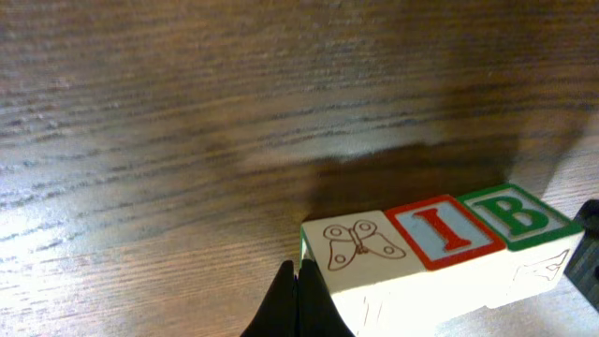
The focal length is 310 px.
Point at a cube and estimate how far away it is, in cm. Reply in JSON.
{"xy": [541, 235], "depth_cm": 10.0}
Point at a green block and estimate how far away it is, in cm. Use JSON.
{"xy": [522, 219], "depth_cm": 10.6}
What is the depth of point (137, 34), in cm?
6.7
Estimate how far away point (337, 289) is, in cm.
8.5
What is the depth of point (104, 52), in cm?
6.7
